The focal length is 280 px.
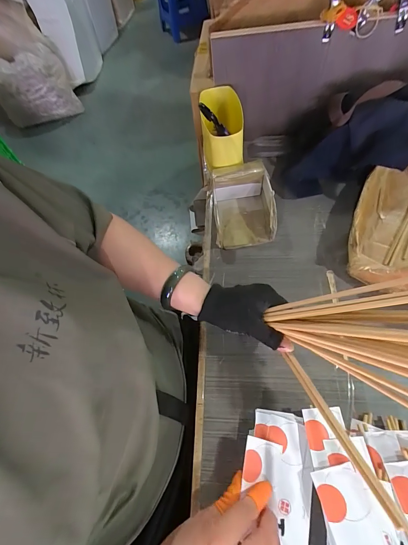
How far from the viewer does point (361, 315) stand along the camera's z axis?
0.279 metres

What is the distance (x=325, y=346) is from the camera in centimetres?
29.7

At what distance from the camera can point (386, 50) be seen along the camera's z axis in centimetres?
47.6

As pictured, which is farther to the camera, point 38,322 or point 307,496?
point 307,496

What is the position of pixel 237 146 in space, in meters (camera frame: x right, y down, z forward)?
(0.057, -0.216, 0.473)

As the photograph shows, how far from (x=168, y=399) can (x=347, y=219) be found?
0.415 meters

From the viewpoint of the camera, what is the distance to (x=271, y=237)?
484mm

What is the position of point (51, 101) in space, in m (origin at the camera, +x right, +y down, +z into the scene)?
(-0.882, -0.987, 1.589)

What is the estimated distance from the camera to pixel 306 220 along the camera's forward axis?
50.3 centimetres

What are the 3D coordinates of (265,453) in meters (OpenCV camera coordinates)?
(0.071, 0.209, 0.320)

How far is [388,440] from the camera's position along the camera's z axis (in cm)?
30.7

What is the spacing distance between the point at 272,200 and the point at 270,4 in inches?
14.99

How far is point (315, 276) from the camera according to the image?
0.448 m

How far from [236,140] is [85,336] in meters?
0.387

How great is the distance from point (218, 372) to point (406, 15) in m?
0.625

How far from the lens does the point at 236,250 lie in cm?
48.8

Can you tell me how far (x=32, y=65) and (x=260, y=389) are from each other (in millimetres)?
1971

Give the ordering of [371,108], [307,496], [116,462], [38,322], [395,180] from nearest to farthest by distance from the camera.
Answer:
[38,322], [116,462], [307,496], [371,108], [395,180]

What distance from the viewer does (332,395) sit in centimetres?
36.6

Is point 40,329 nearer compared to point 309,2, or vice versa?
point 40,329

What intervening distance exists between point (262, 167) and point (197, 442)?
438mm

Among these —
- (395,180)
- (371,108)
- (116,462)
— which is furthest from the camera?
(395,180)

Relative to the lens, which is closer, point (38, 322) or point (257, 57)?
point (38, 322)
